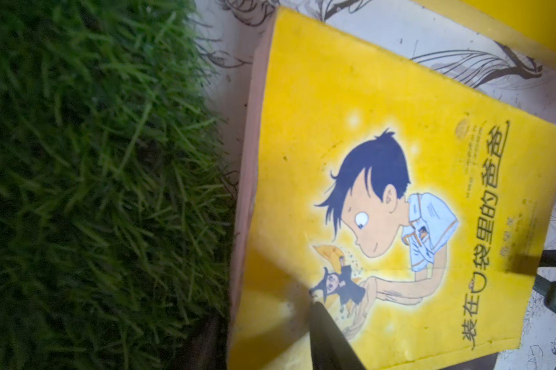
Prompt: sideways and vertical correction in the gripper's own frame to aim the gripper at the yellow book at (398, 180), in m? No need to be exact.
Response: right by 0.06 m, up by 0.05 m

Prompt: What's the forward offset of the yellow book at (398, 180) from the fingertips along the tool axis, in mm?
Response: about 29 mm

